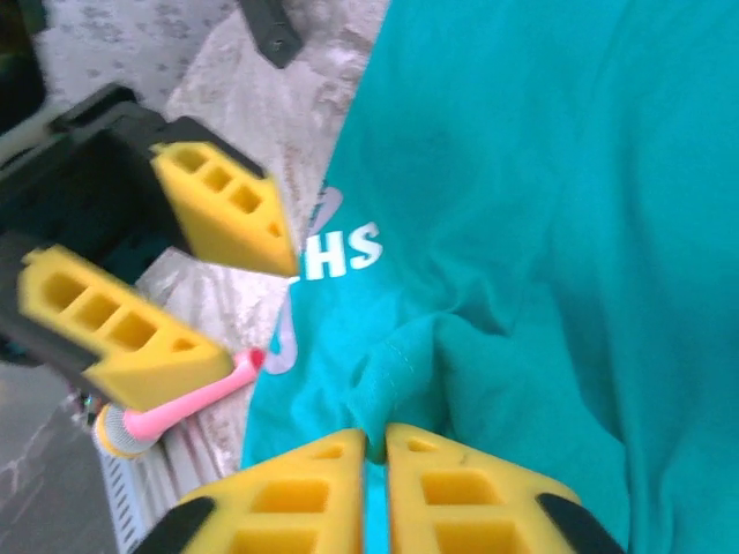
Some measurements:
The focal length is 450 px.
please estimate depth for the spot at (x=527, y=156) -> Roughly 25.4 centimeters
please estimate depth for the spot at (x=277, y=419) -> Roughly 30.2 centimeters
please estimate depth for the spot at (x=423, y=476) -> Roughly 7.1 centimeters
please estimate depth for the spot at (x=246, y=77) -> Roughly 49.5 centimeters
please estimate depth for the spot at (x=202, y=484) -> Roughly 34.2 centimeters
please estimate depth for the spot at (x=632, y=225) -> Roughly 20.9 centimeters
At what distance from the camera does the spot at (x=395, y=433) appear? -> Roughly 8.6 centimeters
